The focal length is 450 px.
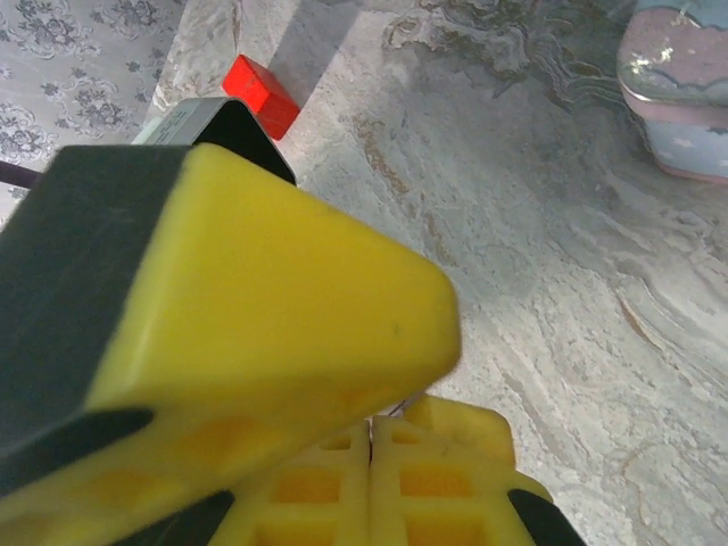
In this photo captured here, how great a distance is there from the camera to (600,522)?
17.4cm

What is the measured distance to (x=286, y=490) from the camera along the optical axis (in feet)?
0.232

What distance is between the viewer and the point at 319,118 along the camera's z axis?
30.9 cm

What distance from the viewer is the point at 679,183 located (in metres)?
0.174

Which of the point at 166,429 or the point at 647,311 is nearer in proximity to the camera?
the point at 166,429

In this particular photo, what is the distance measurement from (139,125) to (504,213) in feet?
1.563

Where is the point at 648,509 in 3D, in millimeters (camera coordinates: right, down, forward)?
(107, 89, 165)

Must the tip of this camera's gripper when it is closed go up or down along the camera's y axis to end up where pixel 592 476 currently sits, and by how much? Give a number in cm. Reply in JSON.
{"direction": "down", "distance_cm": 4.7}

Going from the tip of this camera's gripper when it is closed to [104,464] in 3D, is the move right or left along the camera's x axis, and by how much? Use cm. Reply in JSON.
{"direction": "left", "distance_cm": 2.5}

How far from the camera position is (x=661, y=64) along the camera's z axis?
0.385ft

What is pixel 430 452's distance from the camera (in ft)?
0.245

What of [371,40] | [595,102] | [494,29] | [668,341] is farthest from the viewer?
[371,40]

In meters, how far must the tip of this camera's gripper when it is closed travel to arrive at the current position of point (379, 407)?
0.044

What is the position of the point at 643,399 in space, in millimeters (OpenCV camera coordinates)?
(108, 49, 171)

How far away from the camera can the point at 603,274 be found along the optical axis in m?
0.186

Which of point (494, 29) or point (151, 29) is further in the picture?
point (151, 29)

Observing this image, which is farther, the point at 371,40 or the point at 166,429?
the point at 371,40

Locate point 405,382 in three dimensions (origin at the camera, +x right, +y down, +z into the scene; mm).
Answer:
(4, 12, 50)

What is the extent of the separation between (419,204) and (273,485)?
19.9 centimetres

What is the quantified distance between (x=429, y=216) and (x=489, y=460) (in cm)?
18.2

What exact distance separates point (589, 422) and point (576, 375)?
0.063 ft

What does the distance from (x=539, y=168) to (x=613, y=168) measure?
0.104ft

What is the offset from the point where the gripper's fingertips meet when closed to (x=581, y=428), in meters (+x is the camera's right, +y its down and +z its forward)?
(0.089, 0.029, 0.090)

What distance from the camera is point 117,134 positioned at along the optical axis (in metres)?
0.512

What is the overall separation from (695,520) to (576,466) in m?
0.040

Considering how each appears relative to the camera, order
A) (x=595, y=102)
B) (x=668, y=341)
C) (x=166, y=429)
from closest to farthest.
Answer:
(x=166, y=429), (x=668, y=341), (x=595, y=102)

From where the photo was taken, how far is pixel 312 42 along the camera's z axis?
32.5cm
